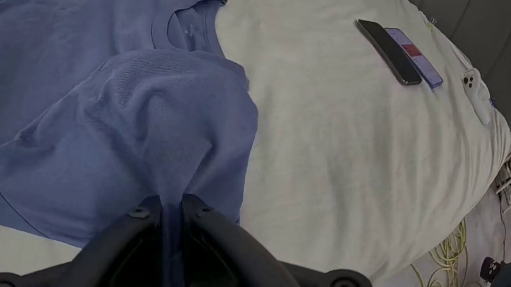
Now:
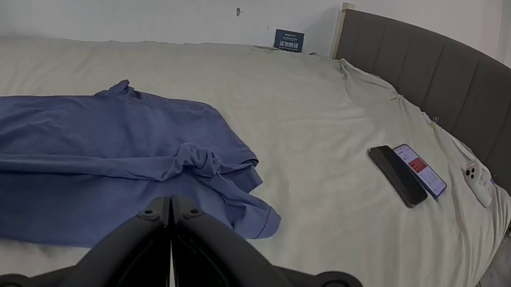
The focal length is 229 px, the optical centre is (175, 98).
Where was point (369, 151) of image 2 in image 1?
[358, 22]
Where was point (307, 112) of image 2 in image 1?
out of view
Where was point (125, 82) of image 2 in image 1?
out of view
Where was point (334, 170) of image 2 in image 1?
[315, 25]
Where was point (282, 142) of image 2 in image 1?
out of view
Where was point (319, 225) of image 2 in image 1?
[296, 66]
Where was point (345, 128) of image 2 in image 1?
out of view
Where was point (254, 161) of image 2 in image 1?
[224, 4]
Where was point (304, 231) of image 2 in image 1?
[277, 68]
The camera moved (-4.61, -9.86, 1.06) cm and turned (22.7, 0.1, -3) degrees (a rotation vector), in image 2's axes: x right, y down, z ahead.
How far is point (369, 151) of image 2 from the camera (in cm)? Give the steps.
Same point in image 1: (358, 22)
Lens distortion: too large to triangulate
Estimated depth ≈ 35.8 cm
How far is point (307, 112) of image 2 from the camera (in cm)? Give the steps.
Same point in image 1: out of view, so can't triangulate
Estimated depth ≈ 48.6 cm
